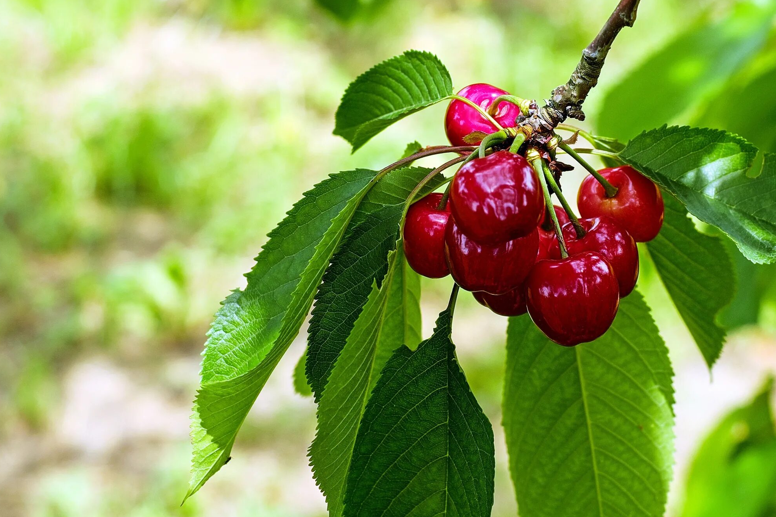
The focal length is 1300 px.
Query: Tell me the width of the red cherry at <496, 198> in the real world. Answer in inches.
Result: ~0.9 in
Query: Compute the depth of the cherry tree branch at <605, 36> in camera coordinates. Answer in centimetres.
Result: ~33.1 cm
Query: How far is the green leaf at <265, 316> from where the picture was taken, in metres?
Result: ~0.326 m
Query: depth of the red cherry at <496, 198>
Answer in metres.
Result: ~0.312 m
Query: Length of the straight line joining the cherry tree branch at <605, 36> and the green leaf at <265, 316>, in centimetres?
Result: ~11.1 cm
